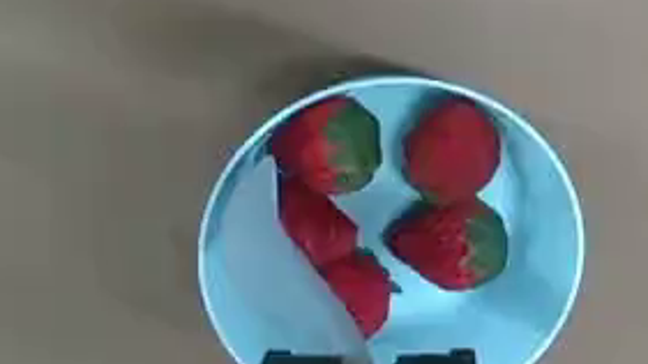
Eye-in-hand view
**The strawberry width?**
roughly 2.8 centimeters

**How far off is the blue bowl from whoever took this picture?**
roughly 29.9 centimeters

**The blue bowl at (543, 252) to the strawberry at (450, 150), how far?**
roughly 4.9 centimeters

